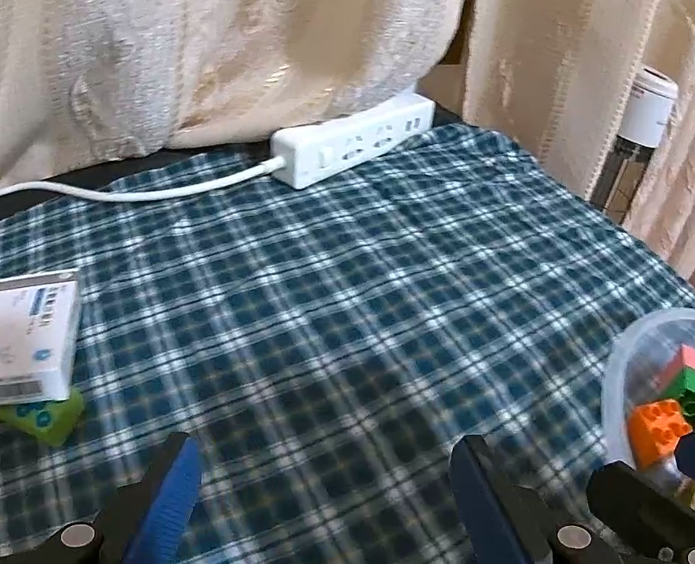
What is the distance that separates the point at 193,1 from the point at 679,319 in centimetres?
40.6

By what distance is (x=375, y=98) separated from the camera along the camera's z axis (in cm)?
38.1

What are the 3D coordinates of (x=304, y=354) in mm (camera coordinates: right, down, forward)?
(-23, 40, 257)

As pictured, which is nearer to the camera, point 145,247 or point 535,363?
point 535,363

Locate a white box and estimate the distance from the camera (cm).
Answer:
(18, 340), 20.2 cm

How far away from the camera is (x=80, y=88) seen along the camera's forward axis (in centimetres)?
29.9

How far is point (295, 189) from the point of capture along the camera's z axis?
383 mm

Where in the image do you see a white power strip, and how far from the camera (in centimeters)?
(351, 144), 40.0 centimeters

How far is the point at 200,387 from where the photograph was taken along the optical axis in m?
0.234

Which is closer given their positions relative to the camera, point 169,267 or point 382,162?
point 169,267

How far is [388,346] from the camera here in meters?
0.266

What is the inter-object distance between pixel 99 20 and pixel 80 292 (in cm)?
18.6

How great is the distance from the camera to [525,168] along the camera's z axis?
459mm

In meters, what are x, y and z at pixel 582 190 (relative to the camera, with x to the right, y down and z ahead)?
(0.308, -0.123, 0.565)

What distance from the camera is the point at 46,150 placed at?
0.349 m

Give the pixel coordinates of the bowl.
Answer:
(679,317)

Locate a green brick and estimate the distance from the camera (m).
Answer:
(41, 415), 0.192 m

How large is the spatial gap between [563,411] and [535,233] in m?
0.172

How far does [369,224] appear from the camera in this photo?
354 millimetres

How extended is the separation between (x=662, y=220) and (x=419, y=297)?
114.8cm
